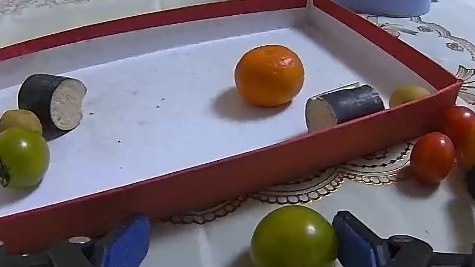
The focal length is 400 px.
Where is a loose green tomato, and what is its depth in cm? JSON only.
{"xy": [293, 252], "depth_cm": 13.1}
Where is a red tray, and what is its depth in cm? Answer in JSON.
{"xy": [160, 190], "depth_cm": 16.3}
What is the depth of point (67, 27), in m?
0.405
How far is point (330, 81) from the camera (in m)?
0.286
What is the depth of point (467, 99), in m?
0.268
